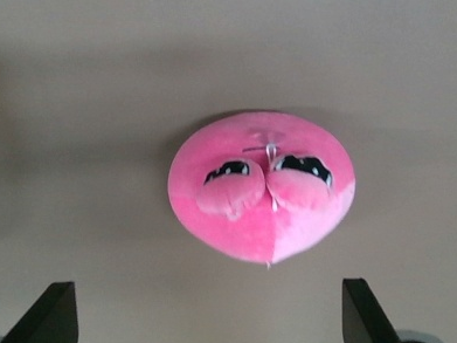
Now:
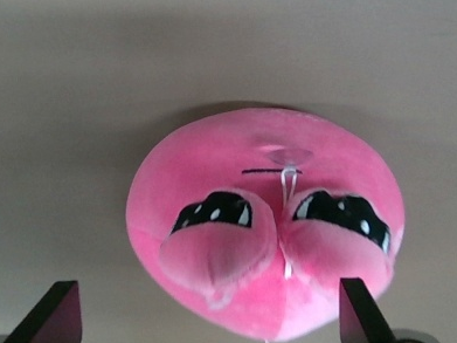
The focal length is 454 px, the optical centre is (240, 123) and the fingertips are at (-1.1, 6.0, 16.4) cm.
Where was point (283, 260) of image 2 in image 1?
[270, 197]
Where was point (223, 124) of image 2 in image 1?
[228, 124]
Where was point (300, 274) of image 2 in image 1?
[280, 200]
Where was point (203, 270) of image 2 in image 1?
[224, 198]
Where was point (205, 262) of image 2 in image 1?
[224, 194]
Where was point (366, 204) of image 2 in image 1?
[317, 160]
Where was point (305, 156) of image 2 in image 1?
[281, 137]
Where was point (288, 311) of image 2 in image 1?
[277, 233]
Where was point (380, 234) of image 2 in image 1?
[324, 175]
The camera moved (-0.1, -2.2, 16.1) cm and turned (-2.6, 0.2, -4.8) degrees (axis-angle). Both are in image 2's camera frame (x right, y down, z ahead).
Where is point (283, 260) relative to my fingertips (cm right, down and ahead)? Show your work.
In image 1: (270, 197)
Lens distortion: small
With the camera's turn undone = (270, 197) rotated by (2.6, -0.2, 4.8) degrees = (263, 178)
Shift in y = 178 - 260 = -82 px
Pixels from centre = 178 - 123 = 55 px
Depth = (focal length × move down - pixels from centre × move ahead) / shift = (454 × (-2.2) - 55 × 16.1) / (-82) = (-998.8 - 885.5) / (-82) = -1884.3 / (-82) = 23.0 cm
Right of the camera = (x - centre x) × depth / focal length = (283 - 240) × 23.0 / 454 = 2.2 cm
Down from the camera = (y - centre y) × depth / focal length = (260 - 123) × 23.0 / 454 = 6.9 cm
Offset = (right, down, depth) - fingertips = (2.2, 6.9, 23.0) - (-1.1, 6.0, 16.4) = (3.3, 0.9, 6.6) cm
Would closing now pinch that exact spot? no
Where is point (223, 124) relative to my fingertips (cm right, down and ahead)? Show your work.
In image 1: (228, 124)
Lens distortion: small
With the camera's turn undone = (228, 124) rotated by (2.6, -0.2, 4.8) degrees = (227, 102)
Shift in y = 102 - 124 = -22 px
Pixels from centre = 102 - 123 = -21 px
Depth = (focal length × move down - pixels from centre × move ahead) / shift = (454 × (-2.2) - (-21) × 16.1) / (-22) = (-998.8 - (-338.1)) / (-22) = -660.7 / (-22) = 30.0 cm
Right of the camera = (x - centre x) × depth / focal length = (223 - 240) × 30.0 / 454 = -1.1 cm
Down from the camera = (y - centre y) × depth / focal length = (124 - 123) × 30.0 / 454 = 0.1 cm
Offset = (right, down, depth) - fingertips = (-1.1, 0.1, 30.0) - (-1.1, 6.0, 16.4) = (0.0, -5.9, 13.6) cm
Would closing now pinch that exact spot? no
